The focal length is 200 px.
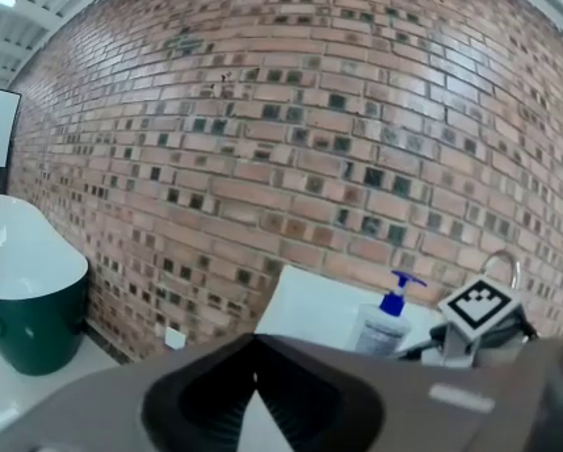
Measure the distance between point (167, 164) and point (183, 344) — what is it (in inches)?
25.96

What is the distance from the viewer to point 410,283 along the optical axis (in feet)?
1.624

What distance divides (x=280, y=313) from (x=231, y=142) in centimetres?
46.8

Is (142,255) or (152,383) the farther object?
(142,255)

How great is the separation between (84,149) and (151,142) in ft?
1.568

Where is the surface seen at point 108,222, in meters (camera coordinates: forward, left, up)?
(0.625, 0.706, 0.025)

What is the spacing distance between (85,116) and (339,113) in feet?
3.700

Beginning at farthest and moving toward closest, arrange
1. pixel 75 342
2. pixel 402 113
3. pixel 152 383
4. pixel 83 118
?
pixel 83 118 → pixel 75 342 → pixel 402 113 → pixel 152 383

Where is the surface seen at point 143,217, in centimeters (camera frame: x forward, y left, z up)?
(59.5, 48.4, 3.7)

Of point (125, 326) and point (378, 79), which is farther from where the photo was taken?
point (125, 326)

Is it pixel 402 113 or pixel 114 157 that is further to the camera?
pixel 114 157

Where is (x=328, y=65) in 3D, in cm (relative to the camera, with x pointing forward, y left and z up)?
(48.8, -15.0, 45.3)

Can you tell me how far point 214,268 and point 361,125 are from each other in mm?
575

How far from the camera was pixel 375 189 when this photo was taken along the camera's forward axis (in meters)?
0.497

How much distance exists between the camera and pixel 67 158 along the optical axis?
654 mm

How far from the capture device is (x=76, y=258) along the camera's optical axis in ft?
2.055

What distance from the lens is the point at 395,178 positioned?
0.488 metres

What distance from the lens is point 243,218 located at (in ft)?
1.792

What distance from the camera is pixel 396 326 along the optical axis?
0.214 m

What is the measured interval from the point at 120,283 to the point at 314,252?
0.778m

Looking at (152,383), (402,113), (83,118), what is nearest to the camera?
(152,383)

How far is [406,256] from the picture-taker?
495 millimetres

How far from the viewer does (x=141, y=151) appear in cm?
58.3
